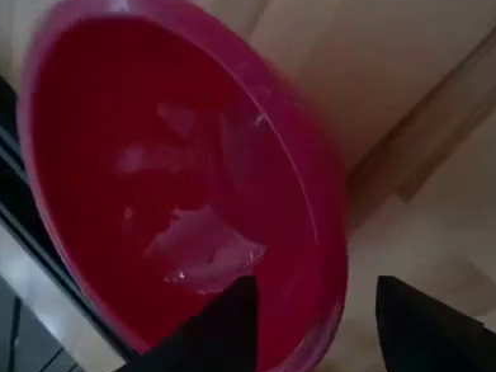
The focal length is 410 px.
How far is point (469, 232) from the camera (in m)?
0.123
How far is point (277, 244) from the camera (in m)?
0.140
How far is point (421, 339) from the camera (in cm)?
7.9
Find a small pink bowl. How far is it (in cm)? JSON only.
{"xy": [170, 182], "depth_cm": 14.8}
